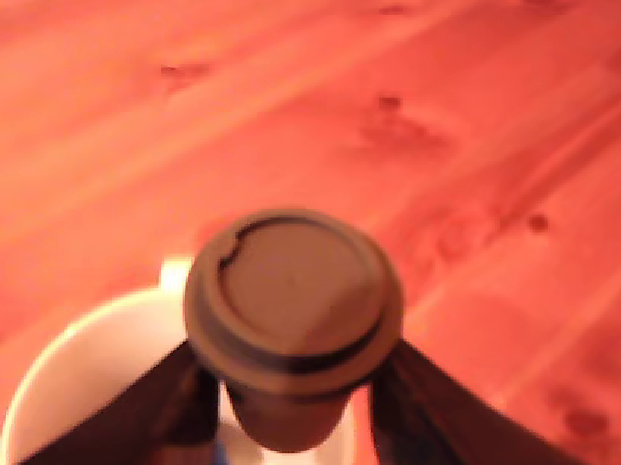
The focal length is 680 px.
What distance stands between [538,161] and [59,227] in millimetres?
247

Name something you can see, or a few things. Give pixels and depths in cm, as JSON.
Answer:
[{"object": "coffee cup", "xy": [74, 390], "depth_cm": 18.2}, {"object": "dark coffee capsule", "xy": [291, 308], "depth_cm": 10.3}]

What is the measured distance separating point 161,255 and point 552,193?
0.197 metres

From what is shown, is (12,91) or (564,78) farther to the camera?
(564,78)

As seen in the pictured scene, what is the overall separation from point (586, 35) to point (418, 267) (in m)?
0.253

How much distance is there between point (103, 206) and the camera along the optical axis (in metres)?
0.318

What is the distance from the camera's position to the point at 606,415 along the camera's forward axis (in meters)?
0.272

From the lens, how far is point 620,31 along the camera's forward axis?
473 millimetres

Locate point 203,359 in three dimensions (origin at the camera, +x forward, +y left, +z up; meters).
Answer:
(0.102, 0.016, -0.019)

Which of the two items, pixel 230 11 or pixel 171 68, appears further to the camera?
pixel 230 11

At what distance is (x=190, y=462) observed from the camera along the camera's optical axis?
102mm

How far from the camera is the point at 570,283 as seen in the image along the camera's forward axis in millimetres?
315

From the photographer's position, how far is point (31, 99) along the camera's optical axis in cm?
36.7

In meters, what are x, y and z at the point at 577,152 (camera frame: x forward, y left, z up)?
(0.380, -0.144, 0.044)

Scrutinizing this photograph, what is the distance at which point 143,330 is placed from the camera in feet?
0.628

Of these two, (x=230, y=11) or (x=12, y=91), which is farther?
(x=230, y=11)

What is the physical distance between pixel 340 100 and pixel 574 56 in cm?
16.4

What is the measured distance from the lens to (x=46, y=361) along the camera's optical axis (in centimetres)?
17.1
